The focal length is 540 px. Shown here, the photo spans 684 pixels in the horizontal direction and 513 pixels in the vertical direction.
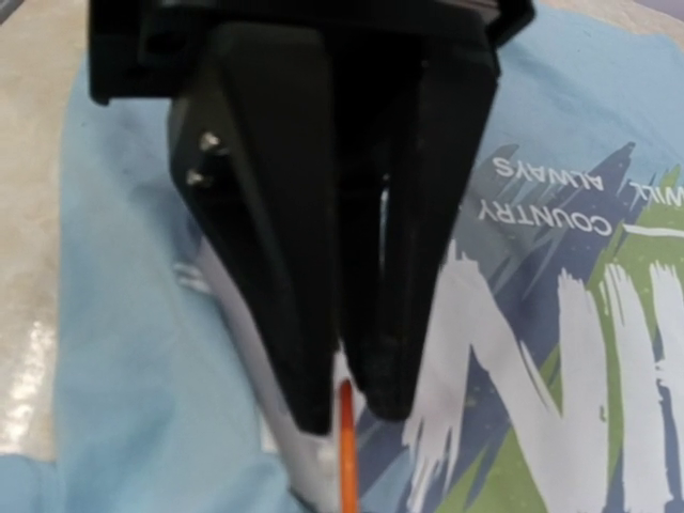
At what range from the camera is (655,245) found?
0.809 feet

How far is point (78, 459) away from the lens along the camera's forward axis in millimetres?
125

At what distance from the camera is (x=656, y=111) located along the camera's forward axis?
1.160 ft

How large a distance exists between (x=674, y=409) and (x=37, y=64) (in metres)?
0.315

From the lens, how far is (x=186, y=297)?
161mm

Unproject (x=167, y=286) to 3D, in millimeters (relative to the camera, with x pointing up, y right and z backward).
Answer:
(-9, -52, -163)

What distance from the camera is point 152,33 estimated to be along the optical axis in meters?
0.089

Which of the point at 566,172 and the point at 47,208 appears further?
the point at 566,172

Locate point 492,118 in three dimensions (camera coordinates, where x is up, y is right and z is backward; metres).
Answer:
(0.075, 0.084, -0.284)

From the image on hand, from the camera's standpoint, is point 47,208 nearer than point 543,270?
Yes

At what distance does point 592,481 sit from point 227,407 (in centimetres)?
11.7

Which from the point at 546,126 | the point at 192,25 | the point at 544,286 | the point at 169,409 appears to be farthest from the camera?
the point at 546,126

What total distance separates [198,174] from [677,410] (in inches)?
7.43

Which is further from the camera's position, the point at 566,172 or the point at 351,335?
the point at 566,172

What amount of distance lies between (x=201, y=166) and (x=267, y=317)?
37 mm

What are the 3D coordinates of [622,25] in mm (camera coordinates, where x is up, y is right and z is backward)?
(225, 278, -470)

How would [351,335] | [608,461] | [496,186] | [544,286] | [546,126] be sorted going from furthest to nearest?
[546,126] → [496,186] → [544,286] → [608,461] → [351,335]

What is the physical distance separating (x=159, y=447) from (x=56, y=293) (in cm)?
6.4

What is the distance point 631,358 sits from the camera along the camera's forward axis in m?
0.195

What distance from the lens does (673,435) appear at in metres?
0.175

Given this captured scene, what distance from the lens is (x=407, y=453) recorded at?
0.498 ft

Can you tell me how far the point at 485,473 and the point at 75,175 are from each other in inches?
6.87

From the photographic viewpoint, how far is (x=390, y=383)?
0.355 ft
